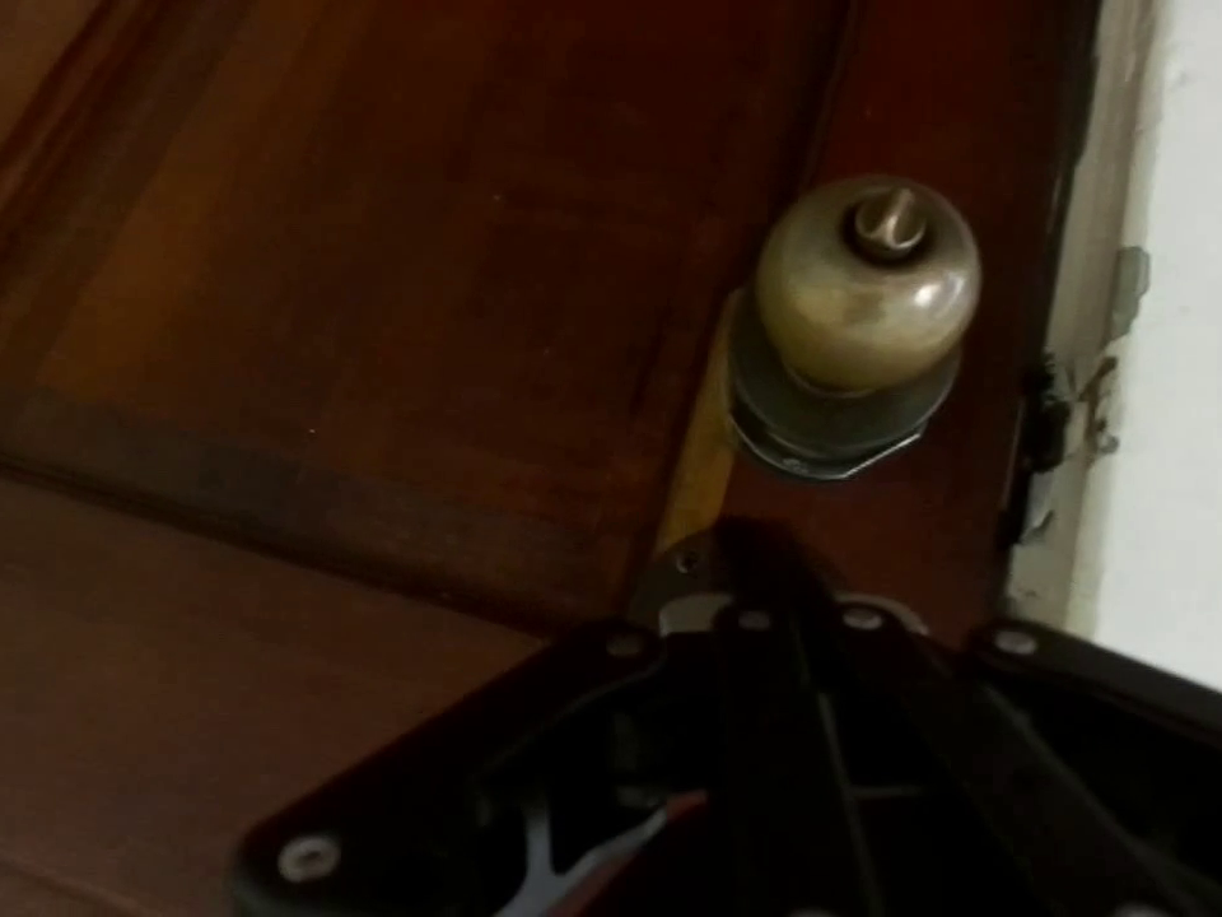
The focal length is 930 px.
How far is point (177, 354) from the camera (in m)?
0.328
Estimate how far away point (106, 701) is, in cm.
26.6
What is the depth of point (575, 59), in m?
0.362
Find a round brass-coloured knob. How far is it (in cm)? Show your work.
Position in the image: (871, 265)
Edge pixels: (759, 310), (976, 256)
Size in pixels = √((976 - 759)² + (310 - 256)²) = 224 px
Real size ≈ 5.0 cm
Depth = focal length · real size / size in pixels = 930 · 5.0 / 224 = 20.8 cm
